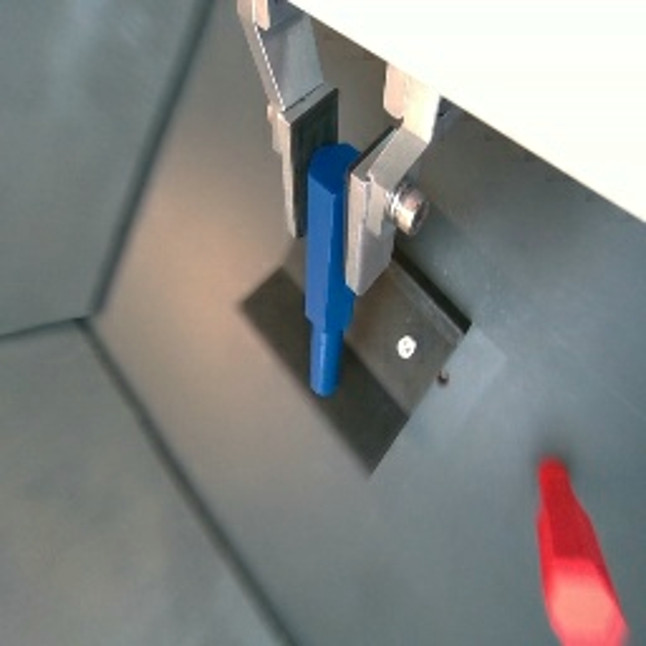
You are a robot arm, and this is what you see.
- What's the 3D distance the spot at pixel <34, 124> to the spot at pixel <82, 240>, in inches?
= 3.0
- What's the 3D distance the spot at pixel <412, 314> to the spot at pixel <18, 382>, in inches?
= 14.0
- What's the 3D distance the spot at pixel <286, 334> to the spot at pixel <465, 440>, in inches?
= 4.9
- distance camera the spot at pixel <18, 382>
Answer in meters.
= 0.359
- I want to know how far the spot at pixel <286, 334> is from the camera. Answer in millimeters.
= 262
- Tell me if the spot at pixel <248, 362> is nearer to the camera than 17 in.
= yes
